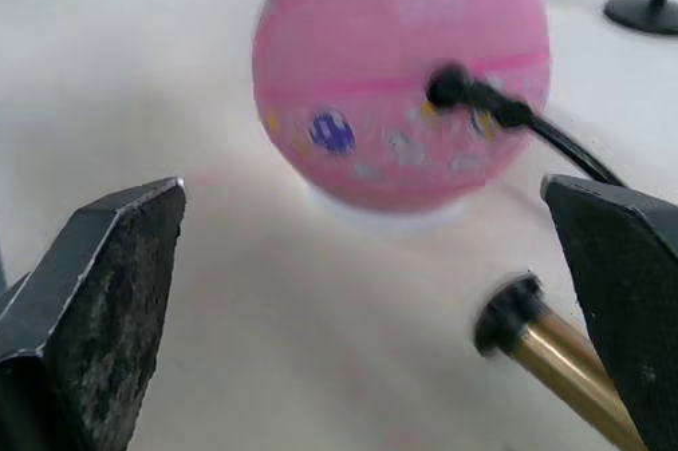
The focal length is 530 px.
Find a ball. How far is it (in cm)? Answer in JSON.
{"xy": [383, 3], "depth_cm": 24.6}
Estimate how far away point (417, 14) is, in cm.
24.7
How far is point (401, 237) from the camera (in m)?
0.316
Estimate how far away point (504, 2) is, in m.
0.263
